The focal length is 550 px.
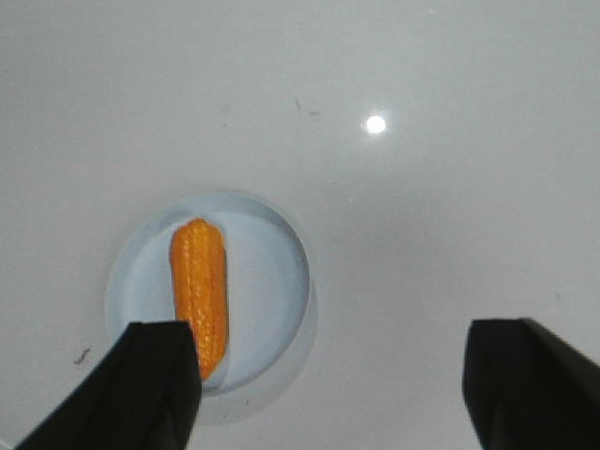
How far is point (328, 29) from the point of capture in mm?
579

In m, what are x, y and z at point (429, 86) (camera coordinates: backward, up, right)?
(-0.536, 0.135, 0.126)

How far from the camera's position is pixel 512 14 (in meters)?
0.546

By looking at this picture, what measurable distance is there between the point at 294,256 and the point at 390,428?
0.534 feet

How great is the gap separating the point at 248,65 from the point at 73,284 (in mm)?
278

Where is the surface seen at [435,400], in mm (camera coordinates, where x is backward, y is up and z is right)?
(-442, -139, 108)

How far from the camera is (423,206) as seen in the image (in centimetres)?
49.6

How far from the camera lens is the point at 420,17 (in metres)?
0.564

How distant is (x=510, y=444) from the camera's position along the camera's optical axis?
0.086m

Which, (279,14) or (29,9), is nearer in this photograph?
(279,14)

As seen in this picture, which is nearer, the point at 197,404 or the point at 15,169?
the point at 197,404

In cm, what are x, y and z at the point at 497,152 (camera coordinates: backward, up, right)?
(-50.0, 6.6, 18.0)

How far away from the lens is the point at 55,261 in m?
0.546

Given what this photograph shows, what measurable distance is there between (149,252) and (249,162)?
127mm

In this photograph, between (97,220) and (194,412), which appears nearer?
(194,412)

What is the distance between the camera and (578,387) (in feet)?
0.275

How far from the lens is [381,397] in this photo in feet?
1.477

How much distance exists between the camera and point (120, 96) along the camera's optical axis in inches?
23.55

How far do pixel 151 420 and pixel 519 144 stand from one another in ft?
1.577

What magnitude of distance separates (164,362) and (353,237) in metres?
0.407

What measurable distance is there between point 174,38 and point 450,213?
1.163 feet

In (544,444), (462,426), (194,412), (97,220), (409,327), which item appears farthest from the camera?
(97,220)

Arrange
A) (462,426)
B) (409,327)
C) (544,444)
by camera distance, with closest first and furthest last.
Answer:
(544,444)
(462,426)
(409,327)
